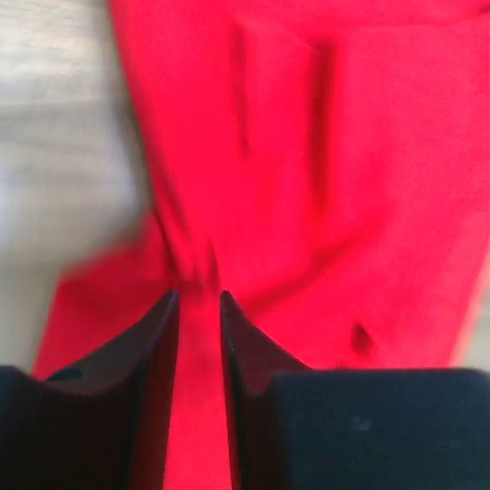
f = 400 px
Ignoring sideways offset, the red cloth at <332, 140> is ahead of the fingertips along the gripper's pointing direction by 0.092 m.
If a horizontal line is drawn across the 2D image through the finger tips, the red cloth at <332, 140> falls above it.
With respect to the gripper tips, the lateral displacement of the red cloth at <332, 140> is 0.067 m to the right.
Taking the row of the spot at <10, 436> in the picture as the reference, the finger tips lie above it.
